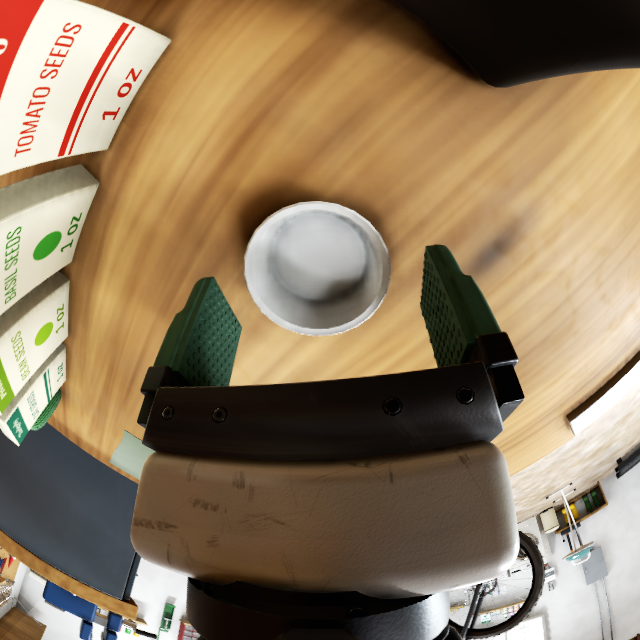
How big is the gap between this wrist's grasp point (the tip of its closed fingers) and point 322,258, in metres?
0.025

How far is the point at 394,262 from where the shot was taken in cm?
14.8

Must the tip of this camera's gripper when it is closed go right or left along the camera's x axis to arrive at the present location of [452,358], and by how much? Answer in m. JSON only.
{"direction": "right", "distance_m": 0.046}

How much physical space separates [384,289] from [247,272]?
0.066 meters

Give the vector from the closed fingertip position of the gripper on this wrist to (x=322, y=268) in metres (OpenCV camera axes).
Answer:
(0.001, -0.014, 0.020)

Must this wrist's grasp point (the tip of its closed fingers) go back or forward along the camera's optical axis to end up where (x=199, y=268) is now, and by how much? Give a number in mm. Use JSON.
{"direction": "forward", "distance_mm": 26}

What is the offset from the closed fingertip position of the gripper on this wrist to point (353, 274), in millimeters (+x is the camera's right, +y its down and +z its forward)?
(17, -11, 21)

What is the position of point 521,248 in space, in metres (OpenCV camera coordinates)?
(0.122, -0.043, 0.136)

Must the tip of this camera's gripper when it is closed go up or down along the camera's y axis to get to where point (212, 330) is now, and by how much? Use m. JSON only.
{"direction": "down", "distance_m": 0.018}

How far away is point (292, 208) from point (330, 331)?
66 mm

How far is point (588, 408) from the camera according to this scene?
0.206 metres

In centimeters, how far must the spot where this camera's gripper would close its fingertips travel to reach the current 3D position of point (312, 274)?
2.5

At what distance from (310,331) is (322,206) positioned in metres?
0.065

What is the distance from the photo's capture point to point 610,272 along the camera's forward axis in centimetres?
13.3

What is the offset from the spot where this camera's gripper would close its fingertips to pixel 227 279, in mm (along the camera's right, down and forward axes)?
(-56, -10, 29)

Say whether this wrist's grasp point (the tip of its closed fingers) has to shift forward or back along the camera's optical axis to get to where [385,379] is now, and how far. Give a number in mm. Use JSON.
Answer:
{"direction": "back", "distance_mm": 65}

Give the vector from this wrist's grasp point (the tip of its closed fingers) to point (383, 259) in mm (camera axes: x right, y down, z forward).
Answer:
(28, -14, -7)

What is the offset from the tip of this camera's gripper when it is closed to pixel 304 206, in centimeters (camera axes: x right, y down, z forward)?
(-0.7, -3.4, -1.9)

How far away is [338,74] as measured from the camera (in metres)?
0.096

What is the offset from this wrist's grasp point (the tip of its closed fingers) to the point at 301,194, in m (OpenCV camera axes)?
(-0.010, -0.049, 0.000)
